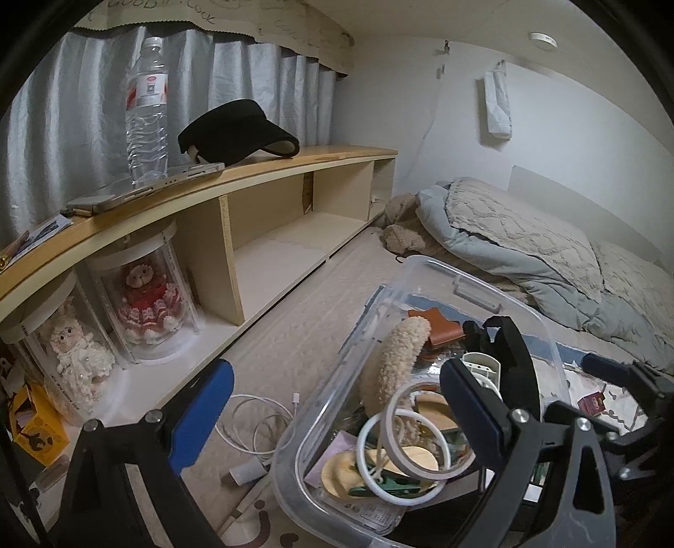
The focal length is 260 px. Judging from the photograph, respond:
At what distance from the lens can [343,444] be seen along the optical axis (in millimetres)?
212

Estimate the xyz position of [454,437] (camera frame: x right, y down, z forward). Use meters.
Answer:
(0.103, 0.127, 0.178)

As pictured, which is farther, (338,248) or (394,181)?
(394,181)

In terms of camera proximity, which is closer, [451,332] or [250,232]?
[451,332]

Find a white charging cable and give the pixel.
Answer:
(256, 426)

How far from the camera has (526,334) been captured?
325mm

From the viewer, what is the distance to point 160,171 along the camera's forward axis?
26.9 cm

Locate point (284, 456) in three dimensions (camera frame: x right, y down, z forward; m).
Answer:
(-0.030, 0.099, 0.128)

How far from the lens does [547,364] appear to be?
1.434ft

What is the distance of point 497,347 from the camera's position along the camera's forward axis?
0.269m

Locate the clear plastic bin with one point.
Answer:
(294, 443)

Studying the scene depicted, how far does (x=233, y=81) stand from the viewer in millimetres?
521

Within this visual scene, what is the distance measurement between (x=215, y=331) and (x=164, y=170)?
299 mm

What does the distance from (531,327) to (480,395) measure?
1.168ft

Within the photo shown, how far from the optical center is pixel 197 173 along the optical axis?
262 mm

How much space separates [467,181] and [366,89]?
2.184 ft

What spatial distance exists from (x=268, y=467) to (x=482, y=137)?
4.348 feet

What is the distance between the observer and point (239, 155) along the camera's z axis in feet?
1.111

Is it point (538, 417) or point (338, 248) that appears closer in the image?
point (538, 417)
